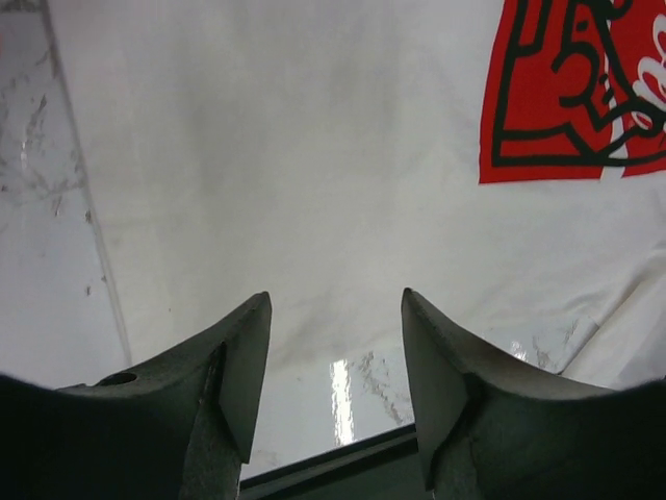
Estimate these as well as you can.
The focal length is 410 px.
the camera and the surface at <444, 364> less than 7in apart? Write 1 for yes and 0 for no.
1

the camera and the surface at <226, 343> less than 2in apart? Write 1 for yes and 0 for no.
0

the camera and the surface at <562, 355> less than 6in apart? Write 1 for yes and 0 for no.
0

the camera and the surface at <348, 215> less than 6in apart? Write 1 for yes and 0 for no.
0

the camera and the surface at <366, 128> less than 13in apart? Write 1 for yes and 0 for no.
1

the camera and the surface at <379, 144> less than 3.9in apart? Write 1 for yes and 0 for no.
0

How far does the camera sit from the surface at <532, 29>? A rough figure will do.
9in

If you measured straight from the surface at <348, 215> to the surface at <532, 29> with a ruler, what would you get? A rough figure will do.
6in

